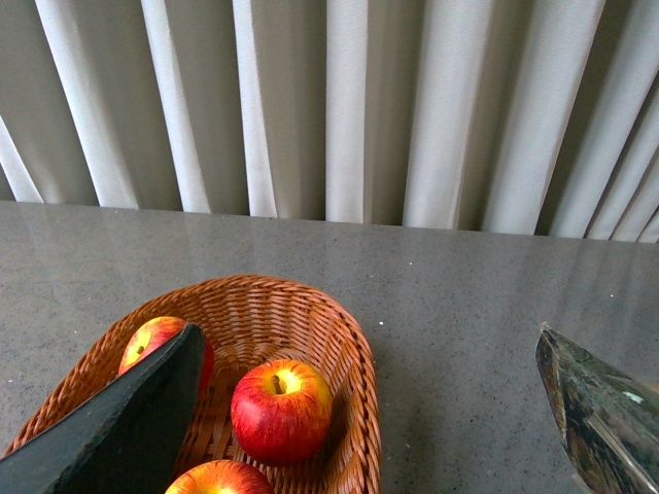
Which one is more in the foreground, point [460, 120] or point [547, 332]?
point [547, 332]

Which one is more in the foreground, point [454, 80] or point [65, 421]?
point [65, 421]

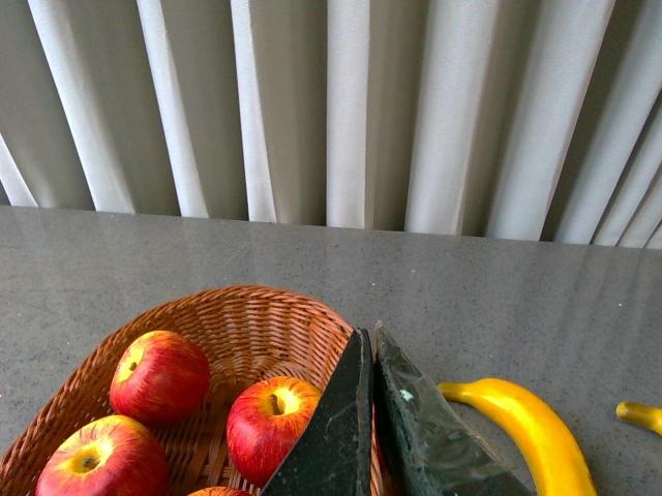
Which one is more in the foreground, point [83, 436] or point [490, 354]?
point [83, 436]

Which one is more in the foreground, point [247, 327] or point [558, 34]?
point [247, 327]

